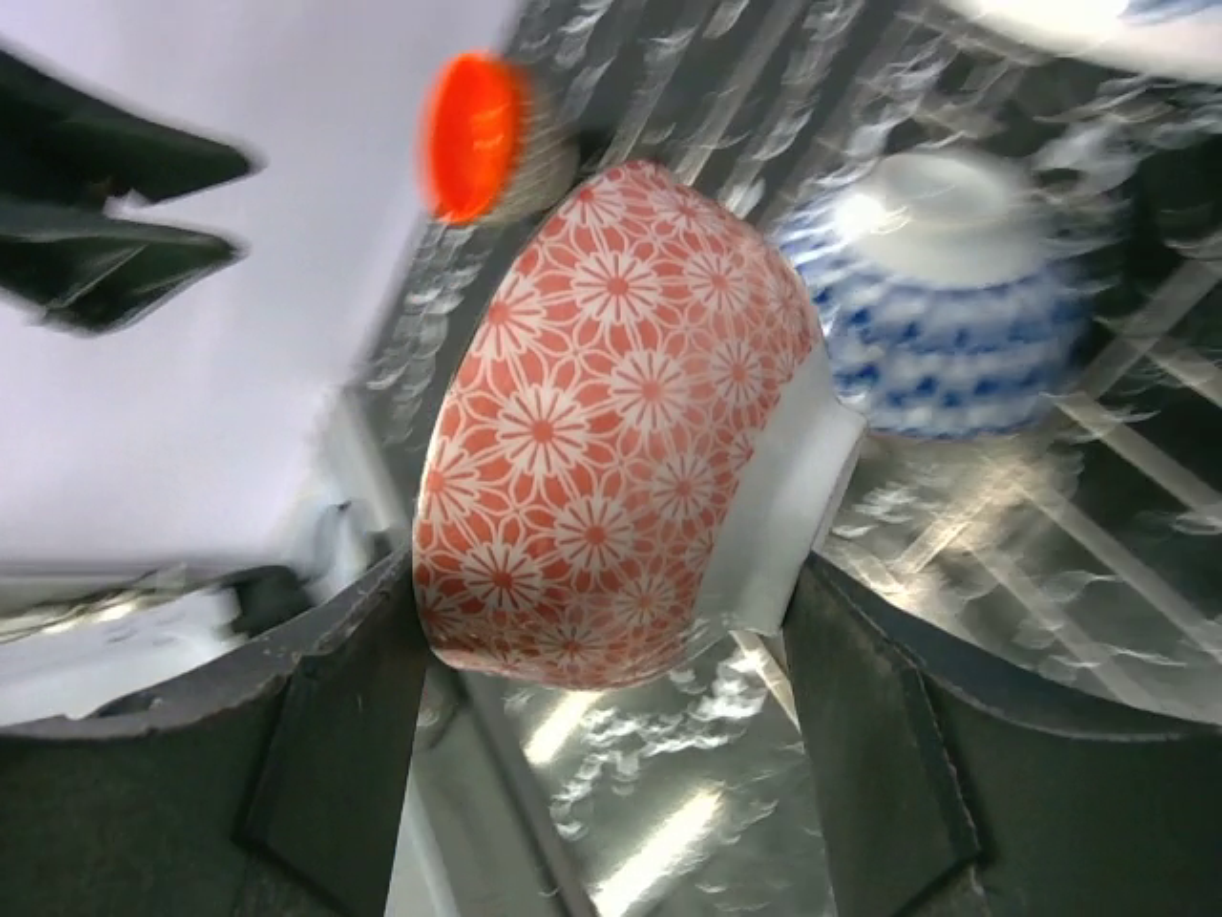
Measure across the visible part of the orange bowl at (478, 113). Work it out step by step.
Actual span ~ 10.9 cm
Edges: (462, 222), (484, 53)
Span in the image = sqrt((484 - 462)**2 + (222 - 53)**2) = 170 px
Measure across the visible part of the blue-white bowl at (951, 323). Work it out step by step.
Actual span ~ 9.5 cm
Edges: (884, 159), (996, 433)
Span in the image = sqrt((996 - 884)**2 + (433 - 159)**2) = 296 px
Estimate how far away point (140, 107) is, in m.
0.570
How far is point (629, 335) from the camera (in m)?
0.116
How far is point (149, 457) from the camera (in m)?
0.772
